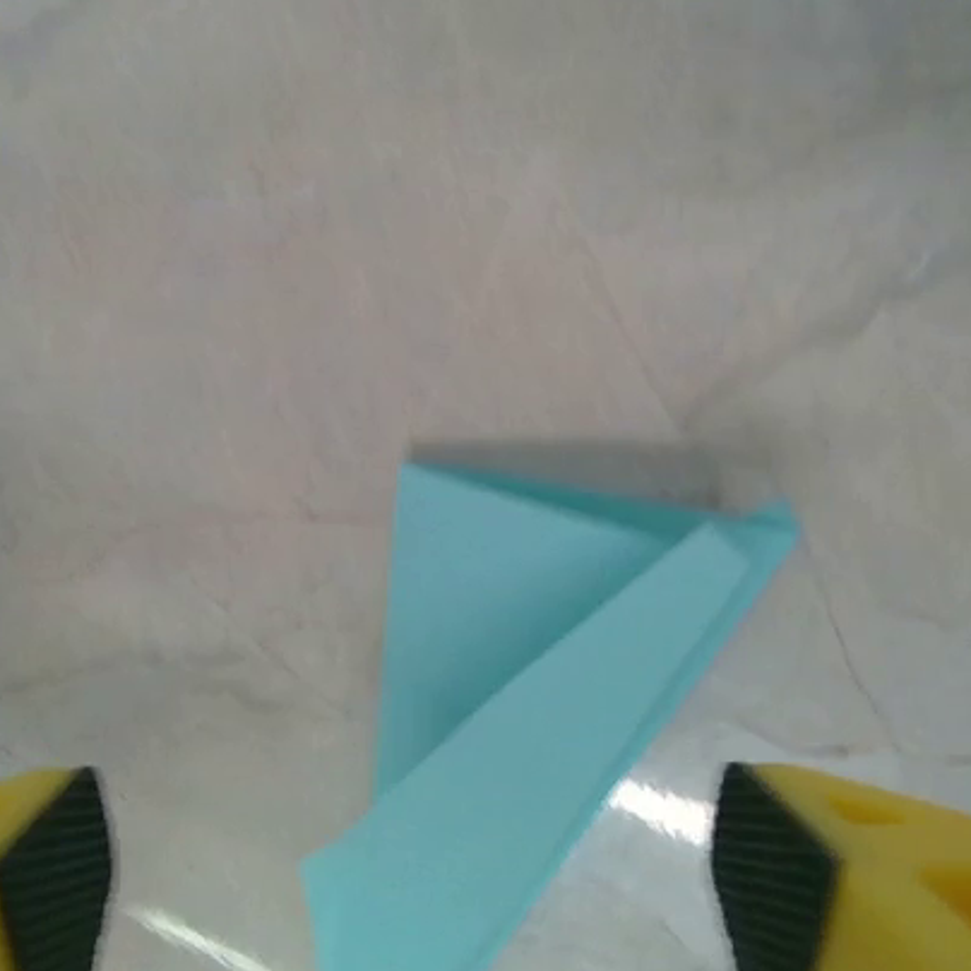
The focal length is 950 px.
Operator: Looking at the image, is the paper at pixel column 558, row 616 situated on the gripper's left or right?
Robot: Right.
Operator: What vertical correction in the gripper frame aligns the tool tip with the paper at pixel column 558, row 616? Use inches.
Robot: Down: 2.0 in.
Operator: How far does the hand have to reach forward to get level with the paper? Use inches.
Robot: 4.1 in.
